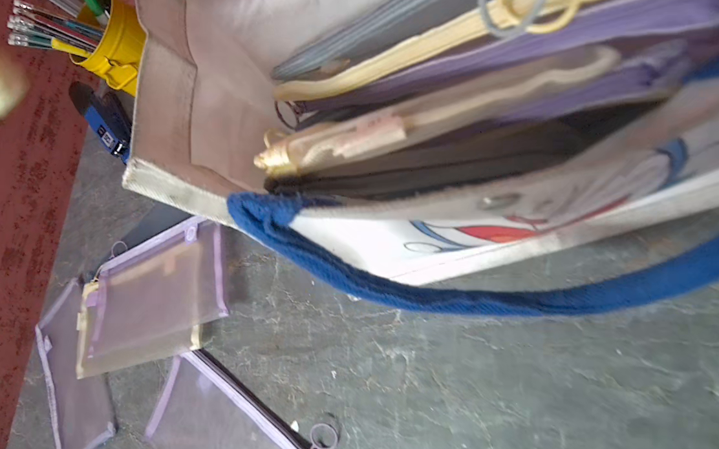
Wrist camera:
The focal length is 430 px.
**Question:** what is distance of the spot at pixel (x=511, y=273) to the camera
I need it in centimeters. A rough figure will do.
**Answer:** 33 cm

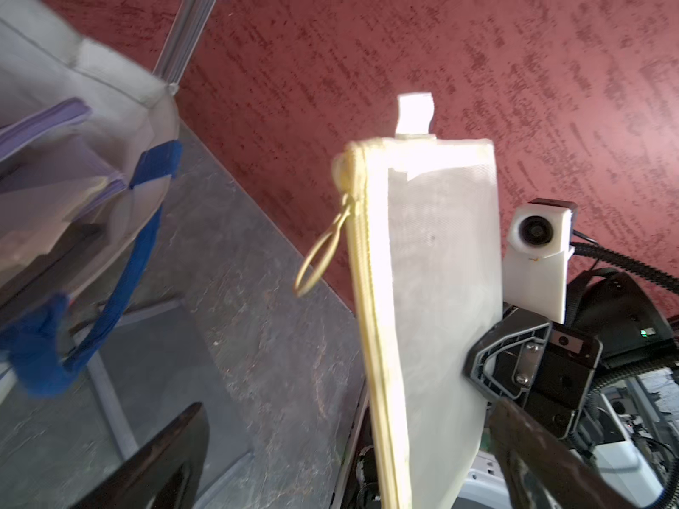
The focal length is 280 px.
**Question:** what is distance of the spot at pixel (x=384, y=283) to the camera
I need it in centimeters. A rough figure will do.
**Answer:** 10 cm

